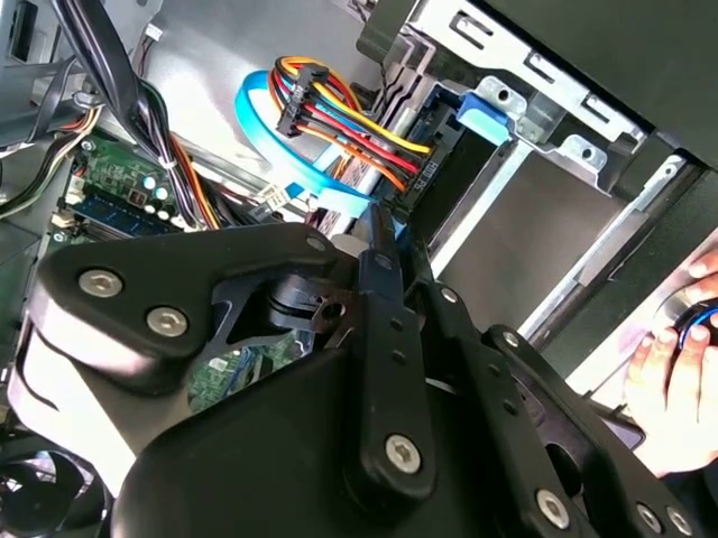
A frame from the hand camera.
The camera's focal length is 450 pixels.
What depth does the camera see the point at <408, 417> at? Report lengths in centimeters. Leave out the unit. 7
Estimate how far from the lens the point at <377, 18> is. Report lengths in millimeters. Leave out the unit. 118
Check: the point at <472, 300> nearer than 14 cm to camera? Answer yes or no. no
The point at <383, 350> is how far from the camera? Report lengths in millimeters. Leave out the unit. 84
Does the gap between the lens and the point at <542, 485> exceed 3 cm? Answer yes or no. yes
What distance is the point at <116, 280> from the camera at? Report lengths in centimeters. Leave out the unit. 7
